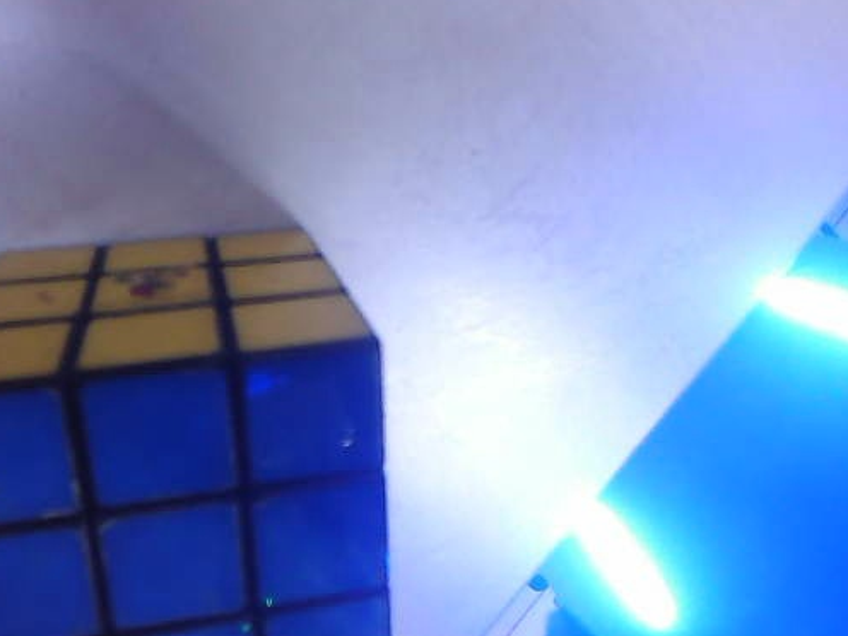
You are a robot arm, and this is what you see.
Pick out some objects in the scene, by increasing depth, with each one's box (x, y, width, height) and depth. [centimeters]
blue glossy panel: [80, 369, 156, 135], 9.6 cm
blue glossy panel: [244, 344, 139, 138], 9.9 cm
blue glossy panel: [101, 503, 145, 124], 10.3 cm
blue glossy panel: [253, 479, 133, 128], 10.6 cm

